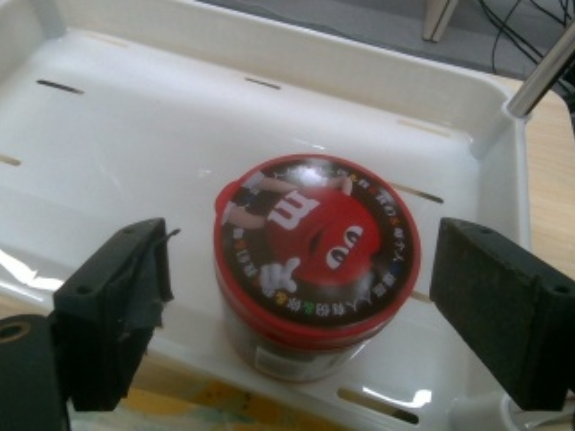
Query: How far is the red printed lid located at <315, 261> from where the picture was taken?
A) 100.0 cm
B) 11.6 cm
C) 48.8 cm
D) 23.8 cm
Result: B) 11.6 cm
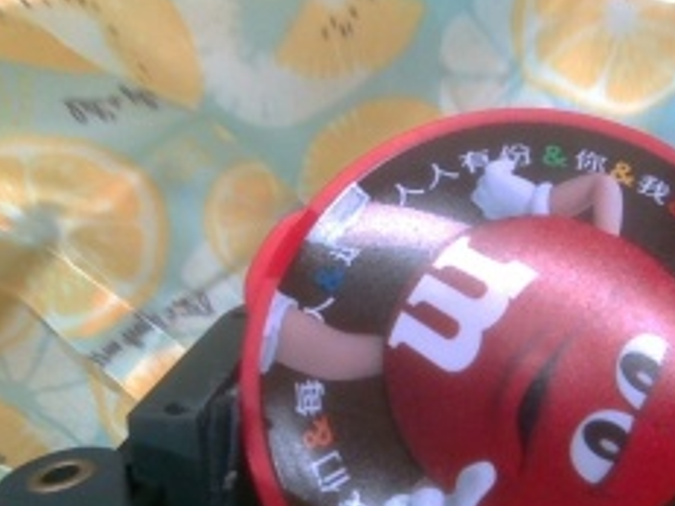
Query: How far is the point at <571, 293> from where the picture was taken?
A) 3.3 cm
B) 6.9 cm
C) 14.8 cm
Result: B) 6.9 cm
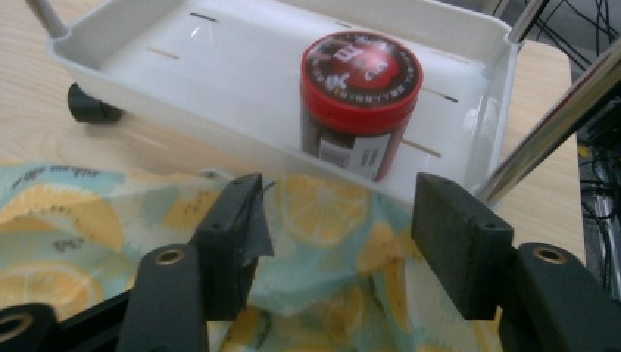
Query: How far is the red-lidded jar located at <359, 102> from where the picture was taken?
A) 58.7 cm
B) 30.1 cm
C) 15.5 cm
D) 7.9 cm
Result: C) 15.5 cm
